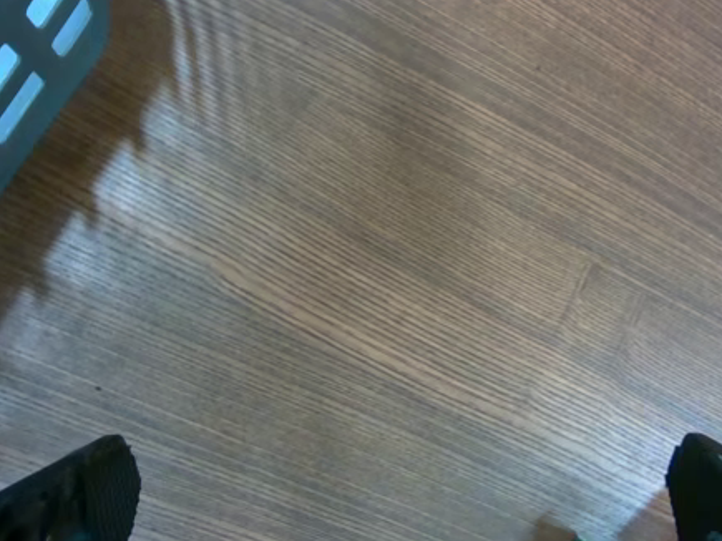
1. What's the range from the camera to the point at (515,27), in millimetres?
Somewhere near 271 mm.
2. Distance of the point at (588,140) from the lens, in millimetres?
274 mm or so.
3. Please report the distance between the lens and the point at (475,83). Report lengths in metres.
Roughly 0.267 m.
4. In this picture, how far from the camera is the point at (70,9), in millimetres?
195 mm, roughly.
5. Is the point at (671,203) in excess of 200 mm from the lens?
yes
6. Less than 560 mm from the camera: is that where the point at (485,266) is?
yes
